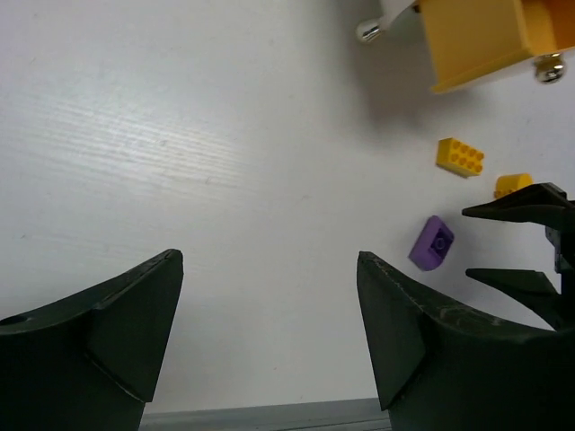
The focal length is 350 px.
Q1. Calling sorted(objects, key=lambda o: o.y) on pixel coordinates with y pointing down, which is last, the metal knob located at column 550, row 66 or the purple lego located at column 434, row 242?
A1. The purple lego.

Q2. Going to the metal knob located at column 550, row 66 after the purple lego located at column 434, row 242, would the gripper head right or left?
A2. Right.

Q3. To keep the purple lego located at column 434, row 242 in view, which half of the photo should you cover, the left or right?
A3. Left.

Q4. Suppose the photo is turned upside down. Does the metal knob located at column 550, row 66 end up nearer the top than the purple lego located at column 434, row 242?
A4. No.

